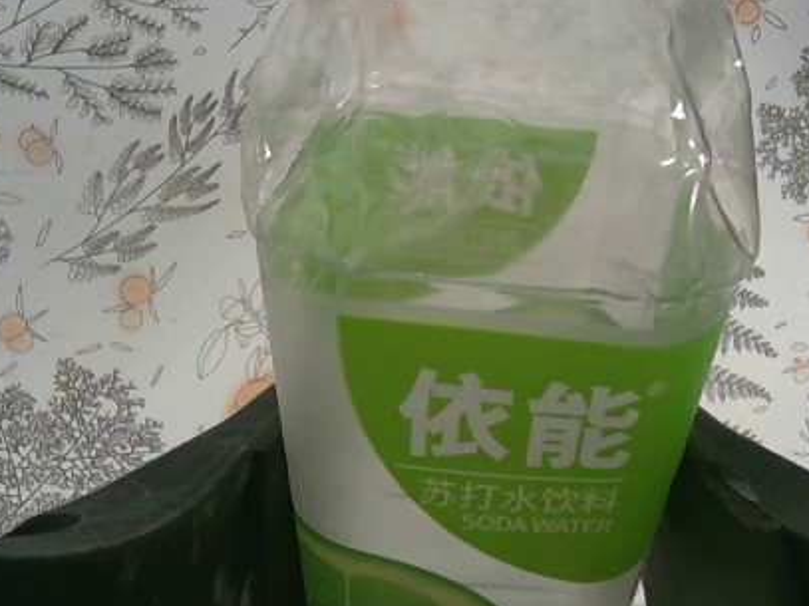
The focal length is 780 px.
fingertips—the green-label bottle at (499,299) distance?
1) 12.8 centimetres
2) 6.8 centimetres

2

